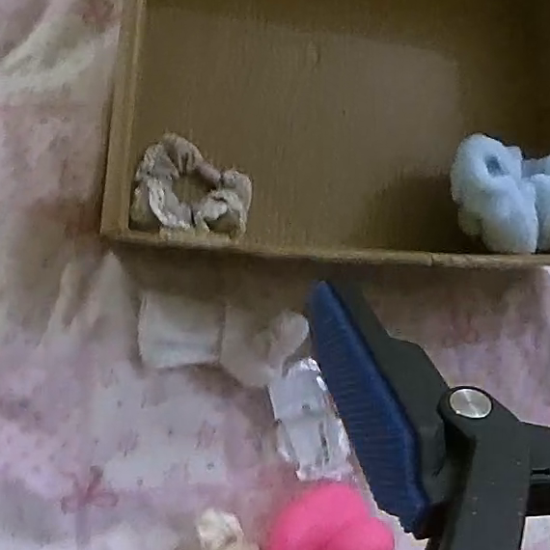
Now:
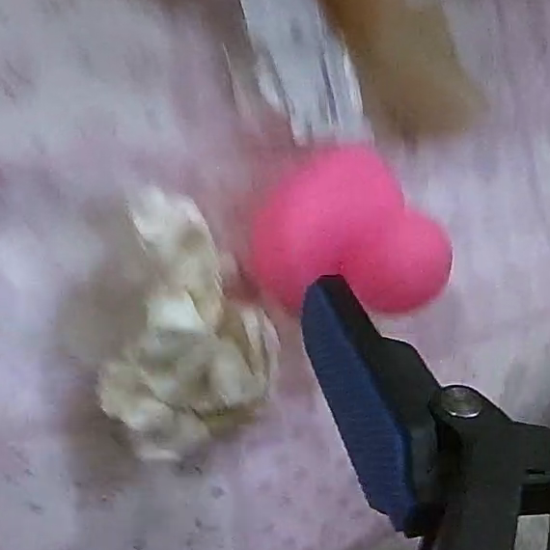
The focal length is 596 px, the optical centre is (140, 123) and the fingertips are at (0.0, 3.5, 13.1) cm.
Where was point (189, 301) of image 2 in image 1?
out of view
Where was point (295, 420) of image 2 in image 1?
out of view
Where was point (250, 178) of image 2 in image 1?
[270, 500]
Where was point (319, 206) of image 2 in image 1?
[311, 515]
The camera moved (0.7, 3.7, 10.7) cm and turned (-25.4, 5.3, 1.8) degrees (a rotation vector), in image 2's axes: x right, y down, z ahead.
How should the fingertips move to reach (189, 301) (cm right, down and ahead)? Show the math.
In image 1: out of view, so can't triangulate
Depth ≈ 11.9 cm
Right of the camera = (x − centre x) × depth ÷ focal length = (189 − 140) × 11.9 ÷ 596 = 1.0 cm
Down from the camera = (y − centre y) × depth ÷ focal length = (301 − 123) × 11.9 ÷ 596 = 3.6 cm
From the fingertips = (right, down, depth) − fingertips = (1.0, 3.6, 11.9) − (0.0, 3.5, 13.1) = (1.0, 0.1, -1.2) cm
Between the fingers? yes
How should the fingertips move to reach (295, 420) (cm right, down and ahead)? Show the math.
In image 1: out of view, so can't triangulate
Depth ≈ 14.0 cm
Right of the camera ≈ 4.1 cm
Down from the camera ≈ 7.8 cm
From the fingertips = (right, down, depth) − fingertips = (4.1, 7.8, 14.0) − (0.0, 3.5, 13.1) = (4.1, 4.3, 0.9) cm
Between the fingers? no
